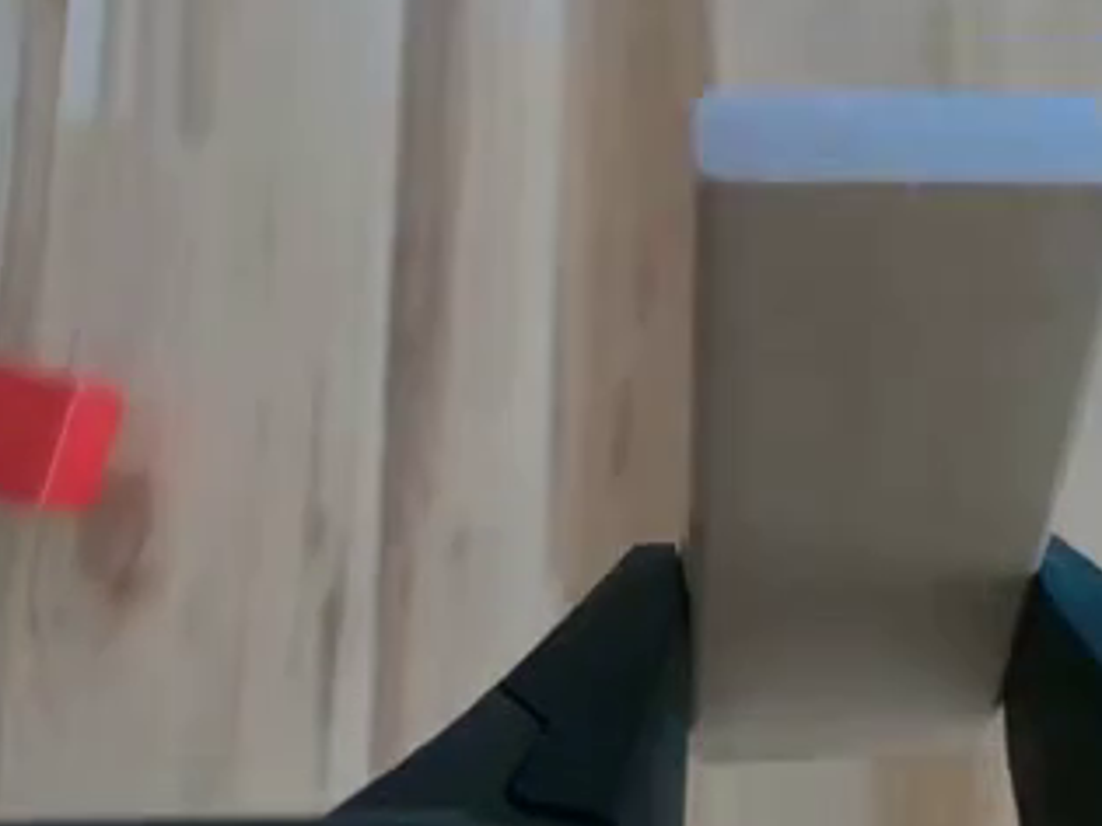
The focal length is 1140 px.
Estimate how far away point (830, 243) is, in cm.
7.4
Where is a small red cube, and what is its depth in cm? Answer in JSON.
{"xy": [22, 428], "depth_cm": 26.2}
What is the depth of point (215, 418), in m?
0.30
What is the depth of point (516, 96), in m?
0.32
